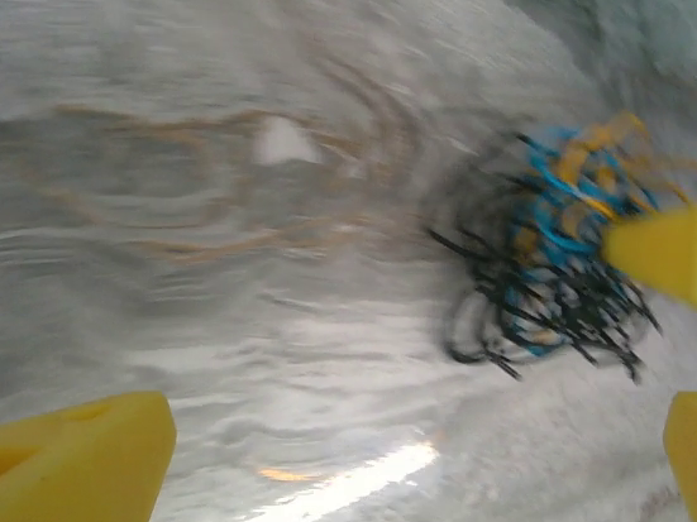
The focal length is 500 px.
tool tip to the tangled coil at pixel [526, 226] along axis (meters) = 0.14
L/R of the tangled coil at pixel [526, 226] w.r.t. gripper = right
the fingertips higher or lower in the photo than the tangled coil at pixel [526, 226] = lower
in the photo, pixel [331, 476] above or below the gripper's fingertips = below
